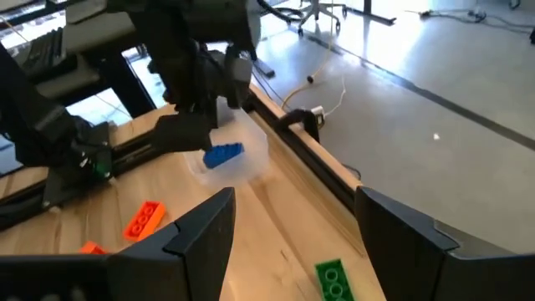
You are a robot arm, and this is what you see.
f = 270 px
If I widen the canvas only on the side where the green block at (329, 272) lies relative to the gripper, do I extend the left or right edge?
right
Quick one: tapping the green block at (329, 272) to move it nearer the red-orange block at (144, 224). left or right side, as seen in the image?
right
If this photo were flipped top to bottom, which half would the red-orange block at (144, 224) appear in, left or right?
left
